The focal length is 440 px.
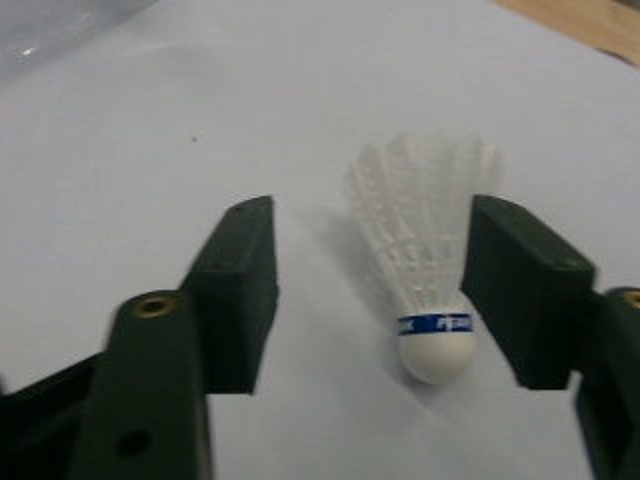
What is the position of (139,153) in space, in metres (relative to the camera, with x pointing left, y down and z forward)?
(0.088, -0.043, 0.217)

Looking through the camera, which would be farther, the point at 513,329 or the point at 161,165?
the point at 161,165

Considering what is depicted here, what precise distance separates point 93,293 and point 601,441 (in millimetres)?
176

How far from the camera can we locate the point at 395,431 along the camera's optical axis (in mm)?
149

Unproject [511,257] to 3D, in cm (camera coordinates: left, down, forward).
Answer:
(-3.8, 0.3, 8.4)

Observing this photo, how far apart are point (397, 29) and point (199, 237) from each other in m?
0.18

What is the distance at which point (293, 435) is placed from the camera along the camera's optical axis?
150mm

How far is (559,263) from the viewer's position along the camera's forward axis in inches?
2.93

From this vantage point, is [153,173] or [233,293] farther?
[153,173]

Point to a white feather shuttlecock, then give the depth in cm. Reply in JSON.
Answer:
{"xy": [425, 271], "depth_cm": 16.0}

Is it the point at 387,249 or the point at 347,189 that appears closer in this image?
the point at 387,249

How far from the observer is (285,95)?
237 mm

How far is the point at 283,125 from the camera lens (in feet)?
0.74

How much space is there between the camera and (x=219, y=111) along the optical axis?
0.23 m

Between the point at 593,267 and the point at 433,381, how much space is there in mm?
91

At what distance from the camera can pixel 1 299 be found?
17.8 cm

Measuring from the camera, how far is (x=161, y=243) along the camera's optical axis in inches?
7.48

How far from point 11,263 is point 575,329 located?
20.6 cm
